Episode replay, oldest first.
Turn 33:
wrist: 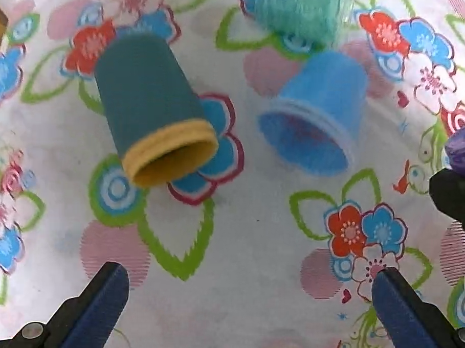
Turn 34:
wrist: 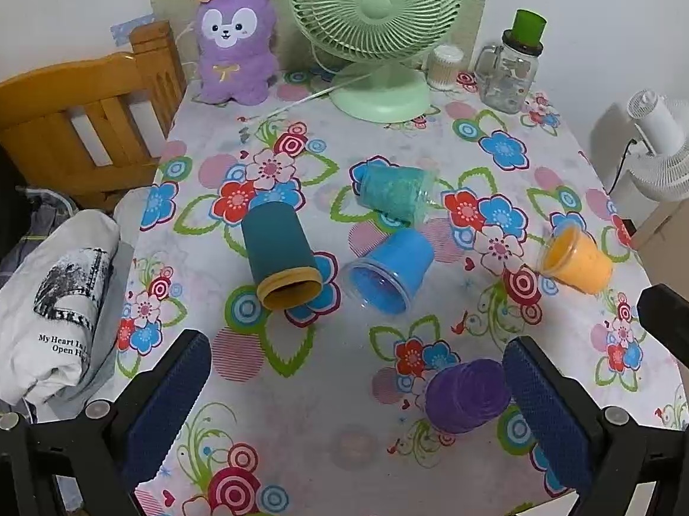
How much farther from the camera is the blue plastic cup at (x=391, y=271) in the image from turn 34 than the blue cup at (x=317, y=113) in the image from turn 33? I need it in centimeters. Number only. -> 15.9
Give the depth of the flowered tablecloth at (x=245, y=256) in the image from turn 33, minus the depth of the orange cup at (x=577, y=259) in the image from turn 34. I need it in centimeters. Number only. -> -13.6
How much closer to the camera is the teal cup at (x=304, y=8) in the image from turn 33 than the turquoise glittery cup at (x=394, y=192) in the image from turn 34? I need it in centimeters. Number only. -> 18.7
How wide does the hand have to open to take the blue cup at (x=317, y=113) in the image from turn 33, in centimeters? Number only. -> 5.8
